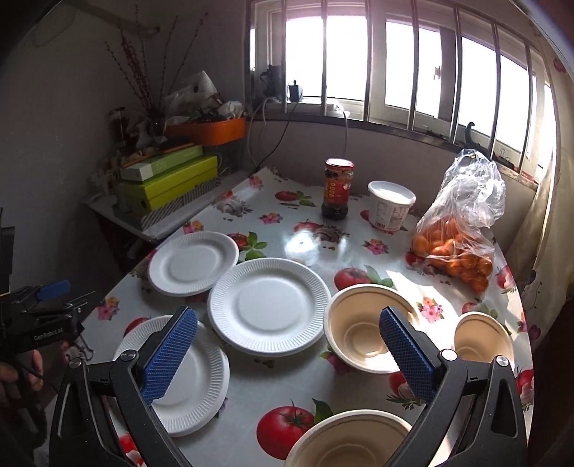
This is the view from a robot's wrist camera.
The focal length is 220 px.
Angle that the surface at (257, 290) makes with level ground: 7°
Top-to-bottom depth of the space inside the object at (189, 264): 12 millimeters
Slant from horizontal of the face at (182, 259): 2°
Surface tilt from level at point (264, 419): 0°
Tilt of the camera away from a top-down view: 56°
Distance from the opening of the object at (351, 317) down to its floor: 47 millimeters
